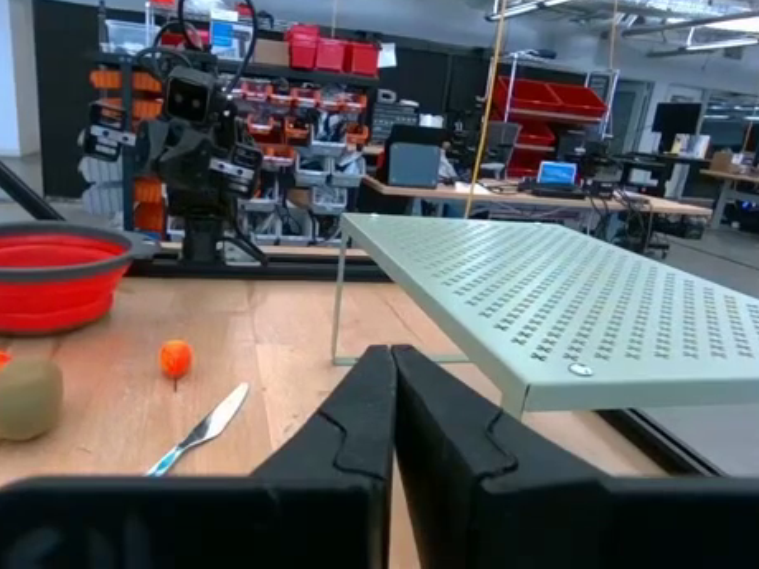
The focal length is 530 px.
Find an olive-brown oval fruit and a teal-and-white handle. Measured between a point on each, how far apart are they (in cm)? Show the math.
Olive-brown oval fruit: at (23, 396), depth ≈ 36.3 cm
Teal-and-white handle: at (177, 451), depth ≈ 37.6 cm
Difference in the image plane ≈ 11.0 cm
Depth difference = 37.6 - 36.3 = 1.3 cm
Distance = sqrt(difference in the image plane^2 + depth difference^2) = sqrt(11.0^2 + 1.3^2) = 11.1 cm
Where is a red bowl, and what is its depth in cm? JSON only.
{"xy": [30, 272], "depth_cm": 48.1}
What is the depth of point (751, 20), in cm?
502.4
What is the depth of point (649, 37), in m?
5.13
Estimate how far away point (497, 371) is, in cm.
22.2
